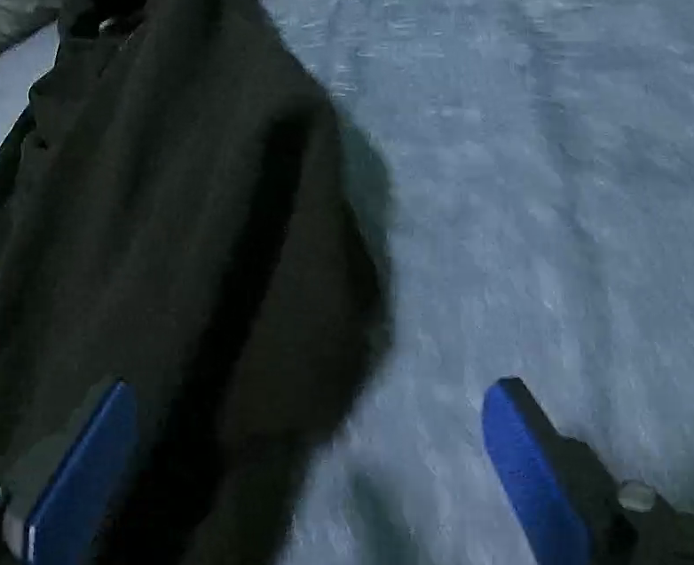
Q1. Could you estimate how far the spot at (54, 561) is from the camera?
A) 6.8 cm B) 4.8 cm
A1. A

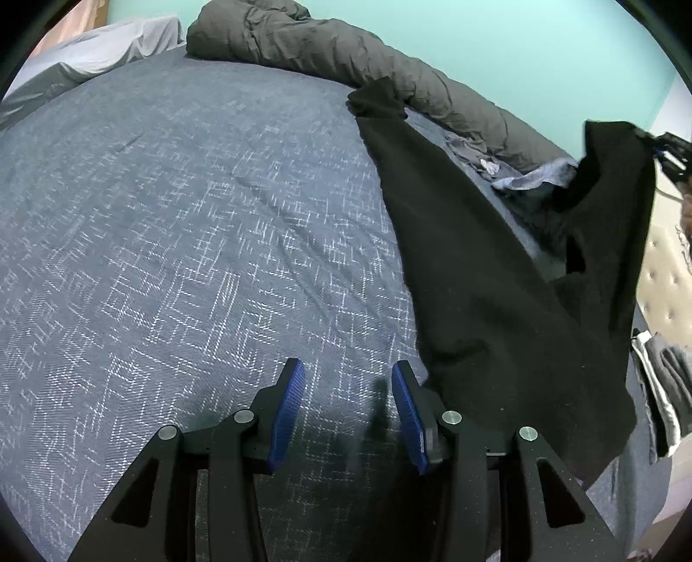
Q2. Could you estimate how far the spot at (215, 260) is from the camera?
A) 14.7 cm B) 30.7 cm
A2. A

